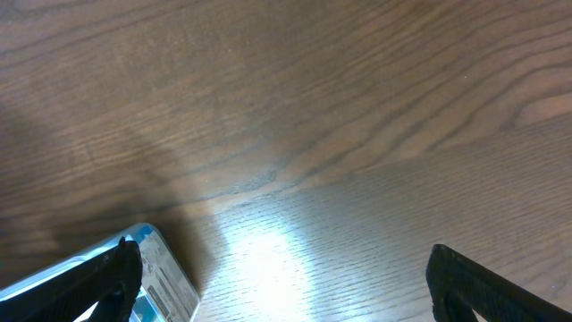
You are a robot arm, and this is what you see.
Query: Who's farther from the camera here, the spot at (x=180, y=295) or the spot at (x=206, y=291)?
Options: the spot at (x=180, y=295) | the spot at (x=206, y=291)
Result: the spot at (x=206, y=291)
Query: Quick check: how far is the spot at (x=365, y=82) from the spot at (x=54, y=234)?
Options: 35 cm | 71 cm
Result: 35 cm
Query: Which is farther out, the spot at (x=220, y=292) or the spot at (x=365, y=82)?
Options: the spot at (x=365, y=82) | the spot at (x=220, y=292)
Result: the spot at (x=220, y=292)
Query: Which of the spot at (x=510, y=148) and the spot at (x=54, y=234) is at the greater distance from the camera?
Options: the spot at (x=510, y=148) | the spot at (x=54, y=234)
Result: the spot at (x=54, y=234)
